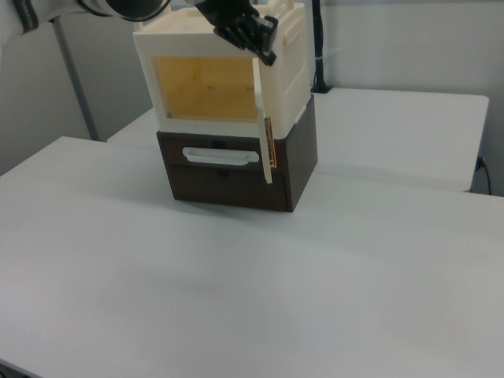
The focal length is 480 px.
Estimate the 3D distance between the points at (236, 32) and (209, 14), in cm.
7.2
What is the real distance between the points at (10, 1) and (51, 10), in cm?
5.3
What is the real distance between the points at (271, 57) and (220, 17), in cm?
13.3
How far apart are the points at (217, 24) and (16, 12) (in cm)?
26.7
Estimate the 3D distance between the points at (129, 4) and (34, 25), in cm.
14.1
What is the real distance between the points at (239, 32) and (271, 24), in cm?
5.3
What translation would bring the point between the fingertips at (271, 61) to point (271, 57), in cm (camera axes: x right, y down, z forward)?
-0.1, 0.1, -2.2
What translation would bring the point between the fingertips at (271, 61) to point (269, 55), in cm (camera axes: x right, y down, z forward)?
-0.4, -0.2, -2.6
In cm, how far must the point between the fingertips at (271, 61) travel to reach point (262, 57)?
2.7
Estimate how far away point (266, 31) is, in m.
0.71
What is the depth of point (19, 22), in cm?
59.6
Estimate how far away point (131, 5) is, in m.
0.57
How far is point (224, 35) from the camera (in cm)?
78.8
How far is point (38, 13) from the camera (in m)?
0.61
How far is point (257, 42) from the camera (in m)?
0.76
